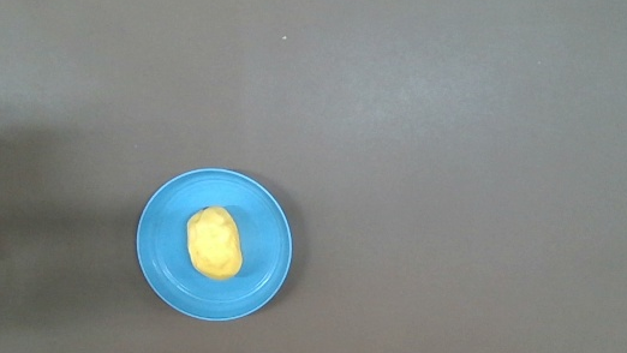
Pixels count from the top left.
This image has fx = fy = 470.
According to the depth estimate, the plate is twenty-four inches from the camera.
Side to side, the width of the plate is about eight inches.
